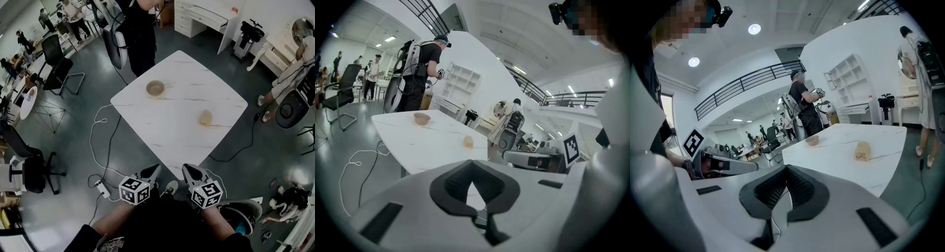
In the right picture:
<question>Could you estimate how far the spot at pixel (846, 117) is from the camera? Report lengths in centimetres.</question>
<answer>166.3 cm.</answer>
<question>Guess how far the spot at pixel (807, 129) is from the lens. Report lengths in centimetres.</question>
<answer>102.5 cm.</answer>
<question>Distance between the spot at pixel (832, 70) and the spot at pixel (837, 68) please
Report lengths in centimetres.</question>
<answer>21.9 cm.</answer>
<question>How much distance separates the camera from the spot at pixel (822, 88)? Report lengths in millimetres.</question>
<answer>2618 mm.</answer>
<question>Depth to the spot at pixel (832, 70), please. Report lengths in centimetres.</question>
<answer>172.5 cm.</answer>
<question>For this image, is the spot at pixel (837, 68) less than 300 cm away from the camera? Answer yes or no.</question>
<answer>Yes.</answer>
